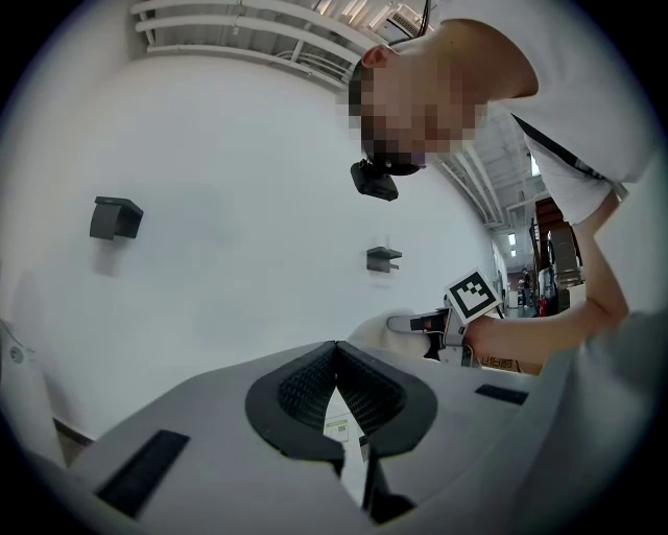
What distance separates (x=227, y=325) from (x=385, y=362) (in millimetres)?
593

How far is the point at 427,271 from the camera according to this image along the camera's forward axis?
1.132 m

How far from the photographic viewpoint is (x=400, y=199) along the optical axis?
1.096 m

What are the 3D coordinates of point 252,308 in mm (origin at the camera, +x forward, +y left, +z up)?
(531, 297, -155)

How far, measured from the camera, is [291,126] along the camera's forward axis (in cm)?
73.0

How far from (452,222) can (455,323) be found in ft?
6.756

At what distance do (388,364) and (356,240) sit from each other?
2.518ft

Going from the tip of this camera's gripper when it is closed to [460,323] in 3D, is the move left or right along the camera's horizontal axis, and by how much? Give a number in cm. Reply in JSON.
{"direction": "right", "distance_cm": 18.4}

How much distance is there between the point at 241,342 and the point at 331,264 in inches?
19.12

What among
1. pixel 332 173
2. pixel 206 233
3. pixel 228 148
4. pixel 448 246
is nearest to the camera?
pixel 206 233

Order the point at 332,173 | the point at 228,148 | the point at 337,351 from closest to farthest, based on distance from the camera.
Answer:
the point at 337,351, the point at 228,148, the point at 332,173

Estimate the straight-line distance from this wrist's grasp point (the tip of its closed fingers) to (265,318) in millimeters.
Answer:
529

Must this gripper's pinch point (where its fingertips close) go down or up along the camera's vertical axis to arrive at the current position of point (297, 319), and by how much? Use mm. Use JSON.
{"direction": "down", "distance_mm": 158}

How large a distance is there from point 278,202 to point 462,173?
3.104 m

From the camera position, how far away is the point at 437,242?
131.4 centimetres

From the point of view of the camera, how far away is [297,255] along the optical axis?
647mm

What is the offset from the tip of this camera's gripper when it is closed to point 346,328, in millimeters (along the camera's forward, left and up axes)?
(596, -53, -237)

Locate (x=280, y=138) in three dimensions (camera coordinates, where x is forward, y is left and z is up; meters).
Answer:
(0.684, 0.283, 0.690)

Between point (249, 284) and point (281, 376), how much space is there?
1.817 feet

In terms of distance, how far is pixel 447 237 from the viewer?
147.0 cm

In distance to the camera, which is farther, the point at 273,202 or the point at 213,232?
the point at 273,202

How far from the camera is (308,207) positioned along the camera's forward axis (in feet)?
2.311

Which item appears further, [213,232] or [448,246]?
[448,246]

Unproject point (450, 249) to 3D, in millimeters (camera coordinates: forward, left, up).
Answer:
(1472, -1275, 190)

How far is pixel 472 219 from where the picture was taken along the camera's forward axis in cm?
235.0

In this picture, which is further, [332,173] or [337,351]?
[332,173]

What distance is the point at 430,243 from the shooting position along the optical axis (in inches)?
48.31
